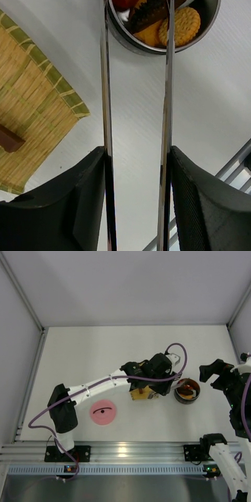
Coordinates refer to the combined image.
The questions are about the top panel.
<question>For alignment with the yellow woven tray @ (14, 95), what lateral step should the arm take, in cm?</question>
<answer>left: 13.8 cm</answer>
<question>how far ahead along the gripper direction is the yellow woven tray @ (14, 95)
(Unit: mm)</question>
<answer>~114 mm</answer>
